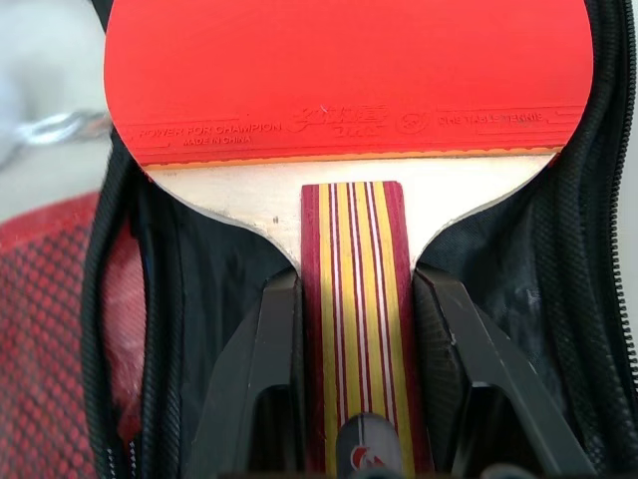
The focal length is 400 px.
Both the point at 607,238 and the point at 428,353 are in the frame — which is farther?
the point at 607,238

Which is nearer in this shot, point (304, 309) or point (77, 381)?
point (304, 309)

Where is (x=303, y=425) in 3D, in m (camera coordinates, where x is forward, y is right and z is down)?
(0.066, -0.002, 0.031)

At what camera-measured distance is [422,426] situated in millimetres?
75

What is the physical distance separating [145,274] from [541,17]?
0.446 feet

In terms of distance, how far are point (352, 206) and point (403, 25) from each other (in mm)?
55

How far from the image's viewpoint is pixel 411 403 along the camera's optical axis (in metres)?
0.08

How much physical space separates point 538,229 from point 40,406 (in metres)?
0.16

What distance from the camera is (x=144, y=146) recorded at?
10.5cm

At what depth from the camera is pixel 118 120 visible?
0.348 feet

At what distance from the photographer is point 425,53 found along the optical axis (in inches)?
4.23

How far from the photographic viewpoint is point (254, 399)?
58 mm

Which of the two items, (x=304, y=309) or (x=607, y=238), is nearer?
(x=304, y=309)

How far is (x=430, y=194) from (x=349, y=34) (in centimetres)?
5.1

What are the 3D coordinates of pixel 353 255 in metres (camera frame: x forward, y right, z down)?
(0.087, 0.009, 0.004)

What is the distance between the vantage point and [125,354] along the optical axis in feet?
0.38

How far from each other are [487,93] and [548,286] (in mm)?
57

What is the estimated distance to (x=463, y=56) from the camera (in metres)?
0.11

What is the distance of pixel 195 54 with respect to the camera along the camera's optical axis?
0.11 meters

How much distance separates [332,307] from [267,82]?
65mm

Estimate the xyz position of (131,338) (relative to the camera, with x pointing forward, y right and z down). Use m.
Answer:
(0.116, -0.054, 0.030)
